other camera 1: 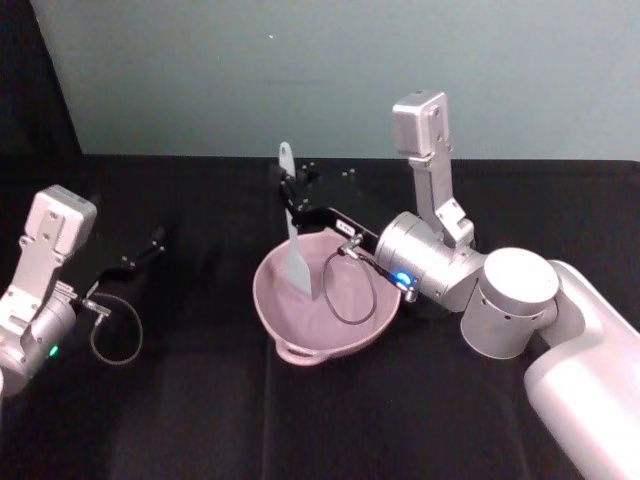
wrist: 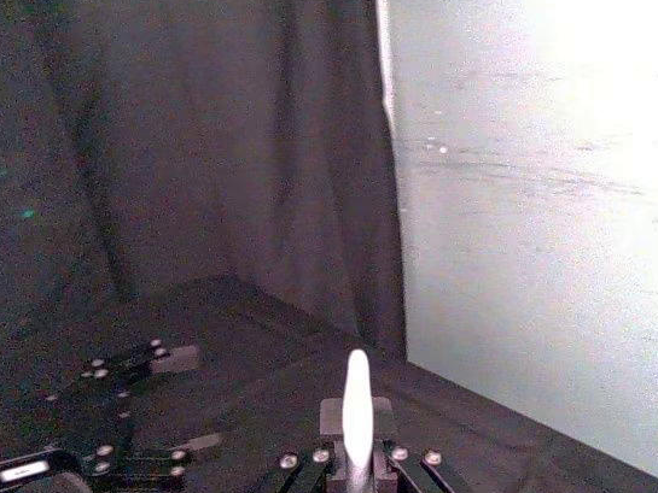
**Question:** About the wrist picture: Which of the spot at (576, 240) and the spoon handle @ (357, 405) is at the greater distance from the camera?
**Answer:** The spot at (576, 240).

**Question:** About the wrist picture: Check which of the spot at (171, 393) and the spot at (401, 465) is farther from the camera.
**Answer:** The spot at (171, 393).

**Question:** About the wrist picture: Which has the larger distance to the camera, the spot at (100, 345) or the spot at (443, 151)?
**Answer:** The spot at (443, 151).

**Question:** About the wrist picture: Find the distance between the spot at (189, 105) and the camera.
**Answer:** 72.5 cm.

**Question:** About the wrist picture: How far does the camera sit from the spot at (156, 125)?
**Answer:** 71.0 cm.

